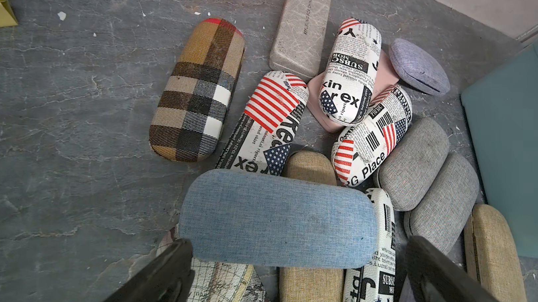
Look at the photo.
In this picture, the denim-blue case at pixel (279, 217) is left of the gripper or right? Hmm, left.
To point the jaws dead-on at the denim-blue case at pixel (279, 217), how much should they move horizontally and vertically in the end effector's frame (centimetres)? Move the gripper 1.5 centimeters left and 4.0 centimeters down.
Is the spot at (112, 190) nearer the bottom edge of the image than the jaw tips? No.
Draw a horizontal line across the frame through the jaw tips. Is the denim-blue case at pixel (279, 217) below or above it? The denim-blue case at pixel (279, 217) appears above the jaw tips in the frame.
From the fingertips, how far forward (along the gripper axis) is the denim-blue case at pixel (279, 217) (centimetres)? Roughly 5.6 centimeters ahead of the tips.
